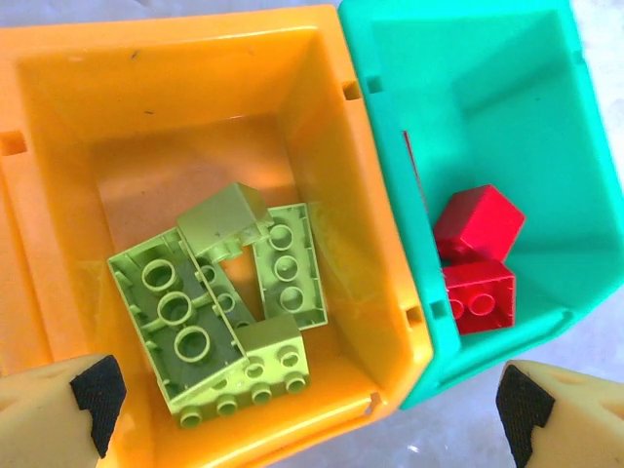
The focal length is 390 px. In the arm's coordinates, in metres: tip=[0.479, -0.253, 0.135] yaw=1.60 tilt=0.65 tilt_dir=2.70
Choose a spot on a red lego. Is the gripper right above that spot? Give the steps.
Red lego: at (480, 287)
Where the gripper would land: (247, 333)
Offset right in the picture ≈ 0.117 m
Offset up in the picture ≈ 0.022 m
Picture right, in the arm's axes = (cos(yaw), sin(yaw)) = (cos(1.60), sin(1.60)) = (-0.029, 1.000)
Picture up, in the arm's axes = (-sin(yaw), cos(yaw)) = (-1.000, -0.029)
Move = offset right × picture right + offset up × picture up = 0.117 × (-0.029, 1.000) + 0.022 × (-1.000, -0.029) = (-0.025, 0.116) m
New position = tip + move = (0.479, -0.253) + (-0.025, 0.116) = (0.454, -0.137) m
Length of the move = √((-0.025)² + 0.116²) = 0.119 m
Lined up (within 0.02 m)? 0.119 ≥ 0.02, so no
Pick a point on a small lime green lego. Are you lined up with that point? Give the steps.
Small lime green lego: at (287, 265)
Where the gripper would land: (247, 333)
Offset right in the picture ≈ 0.023 m
Offset up in the picture ≈ 0.032 m
Picture right, in the arm's axes = (cos(yaw), sin(yaw)) = (cos(1.60), sin(1.60)) = (-0.029, 1.000)
Picture up, in the arm's axes = (-sin(yaw), cos(yaw)) = (-1.000, -0.029)
Move = offset right × picture right + offset up × picture up = 0.023 × (-0.029, 1.000) + 0.032 × (-1.000, -0.029) = (-0.033, 0.022) m
New position = tip + move = (0.479, -0.253) + (-0.033, 0.022) = (0.446, -0.231) m
Length of the move = √((-0.033)² + 0.022²) = 0.040 m
Lined up (within 0.02 m)? 0.040 ≥ 0.02, so no
